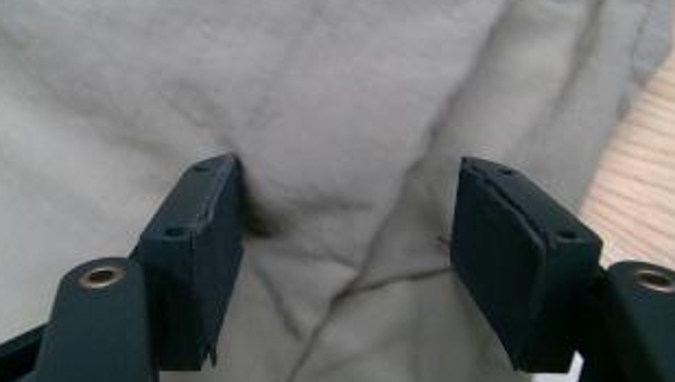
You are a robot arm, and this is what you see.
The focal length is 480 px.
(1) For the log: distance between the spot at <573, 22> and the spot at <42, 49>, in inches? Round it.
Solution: 6
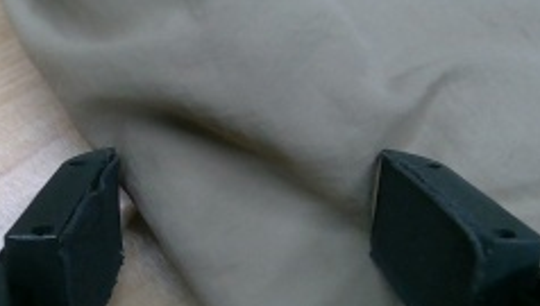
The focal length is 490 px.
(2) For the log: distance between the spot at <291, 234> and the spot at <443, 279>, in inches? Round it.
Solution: 1
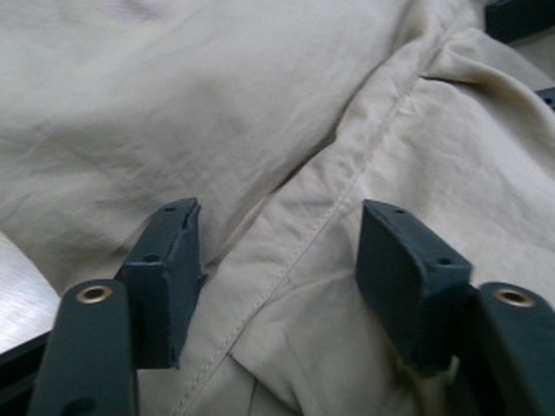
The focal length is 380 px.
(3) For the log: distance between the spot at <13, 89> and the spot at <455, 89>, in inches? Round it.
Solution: 5
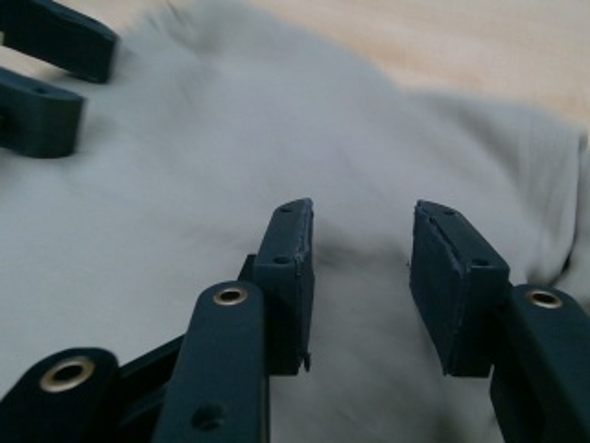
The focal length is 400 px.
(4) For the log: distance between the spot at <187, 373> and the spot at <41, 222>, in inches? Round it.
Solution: 6
